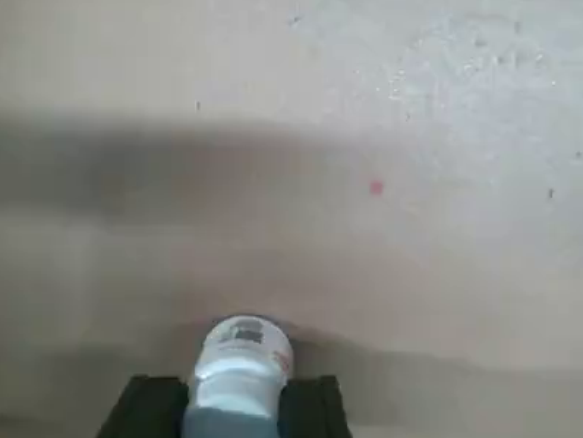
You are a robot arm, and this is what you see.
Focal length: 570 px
Query: Measure the straight-line distance from the spot at x=242, y=276 to the spot at x=570, y=60. (in cm)
Result: 12.9 cm
Query: What's the depth to the spot at x=577, y=78? (in cm)
Result: 18.5 cm
Query: Estimate how far from the lens the spot at x=214, y=312 is. (in cm)
Result: 20.1 cm
Query: How far from the spot at x=359, y=164 is the spot at x=563, y=375? (in cm)
Result: 10.4 cm
Query: Distance of the spot at x=577, y=78 relative to the spot at x=506, y=186? (in cm)
Result: 4.1 cm
Query: So how far away from us is the spot at x=506, y=186 in this picture? (in cm)
Result: 19.2 cm
